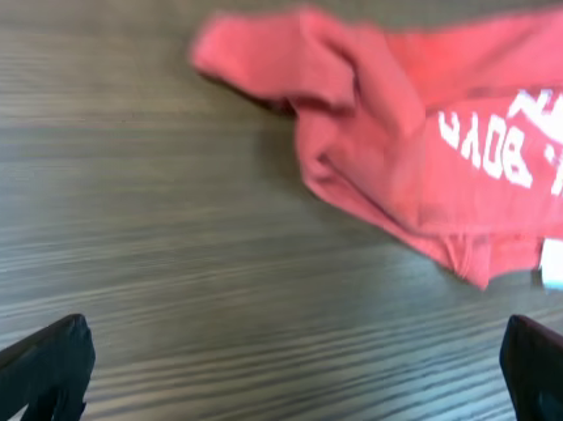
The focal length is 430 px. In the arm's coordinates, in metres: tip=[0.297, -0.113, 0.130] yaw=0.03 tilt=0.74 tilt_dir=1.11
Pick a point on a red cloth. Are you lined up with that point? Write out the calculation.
Red cloth: at (504, 132)
Going straight down, the gripper lands at: (190, 295)
Error right in the image ≈ 0.222 m
Error up in the image ≈ 0.115 m
Image right, in the arm's axes = (cos(yaw), sin(yaw)) = (cos(0.03), sin(0.03)) = (1.000, 0.030)
Image up, in the arm's axes = (-sin(yaw), cos(yaw)) = (-0.030, 1.000)
Move = error right × image right + error up × image up = 0.222 × (1.000, 0.030) + 0.115 × (-0.030, 1.000) = (0.219, 0.122) m
Target = tip + move = (0.297, -0.113) + (0.219, 0.122) = (0.516, 0.009) m
Distance to move = √(0.219² + 0.122²) = 0.251 m
Lined up (within 0.02 m)? 0.251 ≥ 0.02, so no
